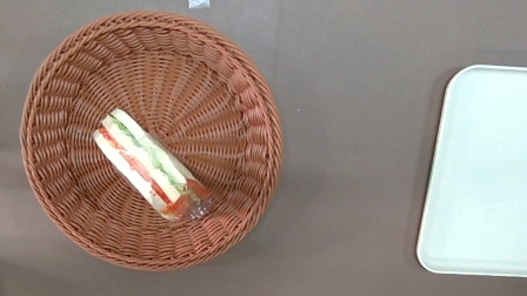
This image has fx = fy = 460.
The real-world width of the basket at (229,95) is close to 11.5 inches.
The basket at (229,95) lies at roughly 21.1 inches from the camera.
